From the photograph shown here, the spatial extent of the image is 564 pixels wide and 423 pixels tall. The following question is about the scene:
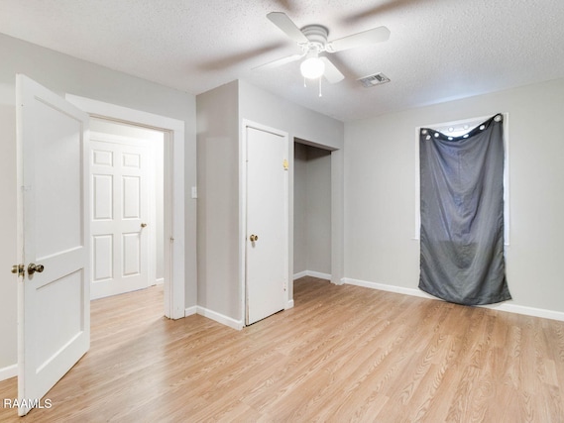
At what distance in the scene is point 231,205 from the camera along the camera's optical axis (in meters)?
3.07

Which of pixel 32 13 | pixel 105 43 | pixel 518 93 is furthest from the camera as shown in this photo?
pixel 518 93

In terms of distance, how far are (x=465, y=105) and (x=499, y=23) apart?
1714 millimetres

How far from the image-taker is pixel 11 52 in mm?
2194

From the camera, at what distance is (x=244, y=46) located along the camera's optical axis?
2379 millimetres

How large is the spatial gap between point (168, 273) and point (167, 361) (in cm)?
104

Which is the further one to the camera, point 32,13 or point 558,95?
point 558,95

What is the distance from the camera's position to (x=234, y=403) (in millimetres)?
1882

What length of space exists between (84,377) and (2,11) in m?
2.52

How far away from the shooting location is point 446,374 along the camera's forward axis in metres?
2.20

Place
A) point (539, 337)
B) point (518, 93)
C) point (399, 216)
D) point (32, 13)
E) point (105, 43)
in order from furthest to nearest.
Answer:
point (399, 216), point (518, 93), point (539, 337), point (105, 43), point (32, 13)

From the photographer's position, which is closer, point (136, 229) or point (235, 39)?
point (235, 39)

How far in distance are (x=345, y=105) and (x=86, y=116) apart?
2838mm

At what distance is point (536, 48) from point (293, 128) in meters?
2.30

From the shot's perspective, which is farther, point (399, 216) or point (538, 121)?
point (399, 216)

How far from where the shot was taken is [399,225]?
13.7 feet

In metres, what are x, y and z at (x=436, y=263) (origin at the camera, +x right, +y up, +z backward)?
(1.98, -0.66, -3.84)

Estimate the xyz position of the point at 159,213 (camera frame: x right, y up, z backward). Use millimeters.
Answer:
(-1890, -30, -4595)

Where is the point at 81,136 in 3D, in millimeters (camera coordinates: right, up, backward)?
(-1629, 613, -2429)

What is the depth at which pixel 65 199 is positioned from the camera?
2.23 metres

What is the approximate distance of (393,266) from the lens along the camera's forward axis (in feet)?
13.9

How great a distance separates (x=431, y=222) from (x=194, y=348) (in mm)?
3153

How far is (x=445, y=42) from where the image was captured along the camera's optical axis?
2.33 m
